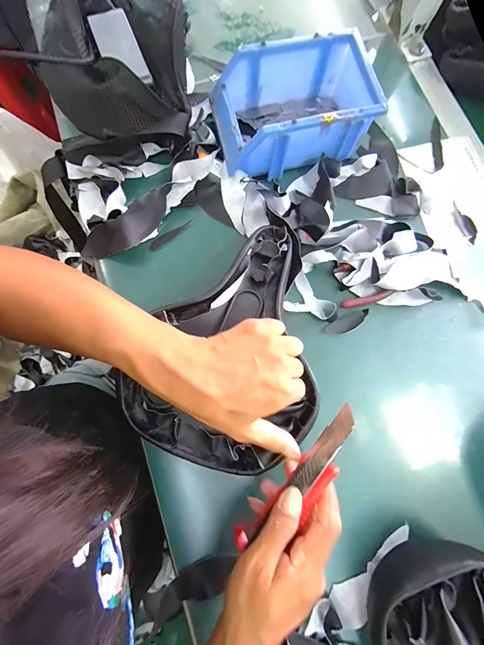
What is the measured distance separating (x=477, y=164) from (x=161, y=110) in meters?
0.421

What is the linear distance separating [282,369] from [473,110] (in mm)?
568

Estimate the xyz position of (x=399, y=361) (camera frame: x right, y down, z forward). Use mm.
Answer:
(182, 45, 327)

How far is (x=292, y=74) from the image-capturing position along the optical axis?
0.359m

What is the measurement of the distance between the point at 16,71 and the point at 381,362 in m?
1.398

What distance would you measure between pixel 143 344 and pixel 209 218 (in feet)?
0.705

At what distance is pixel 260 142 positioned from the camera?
308 millimetres

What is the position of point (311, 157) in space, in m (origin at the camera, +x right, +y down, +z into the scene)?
(0.088, -0.208, 0.359)

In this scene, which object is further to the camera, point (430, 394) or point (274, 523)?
point (430, 394)

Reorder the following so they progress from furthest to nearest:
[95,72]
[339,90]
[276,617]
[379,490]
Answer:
[339,90] > [95,72] > [379,490] > [276,617]

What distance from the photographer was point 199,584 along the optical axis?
27.0 centimetres

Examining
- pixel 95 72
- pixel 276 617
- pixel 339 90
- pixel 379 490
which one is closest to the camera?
pixel 276 617

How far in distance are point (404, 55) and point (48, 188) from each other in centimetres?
55.2

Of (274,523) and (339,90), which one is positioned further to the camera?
(339,90)

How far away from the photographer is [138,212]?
329 mm

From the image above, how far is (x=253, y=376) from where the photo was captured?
0.201m

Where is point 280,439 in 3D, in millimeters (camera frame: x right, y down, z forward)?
(31, 94, 227)

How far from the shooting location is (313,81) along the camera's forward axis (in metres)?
0.372

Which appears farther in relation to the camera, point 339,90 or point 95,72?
point 339,90

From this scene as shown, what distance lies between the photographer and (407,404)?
31.7cm

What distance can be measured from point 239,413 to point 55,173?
1.226ft

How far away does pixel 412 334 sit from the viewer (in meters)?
0.334

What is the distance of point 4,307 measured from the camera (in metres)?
0.211
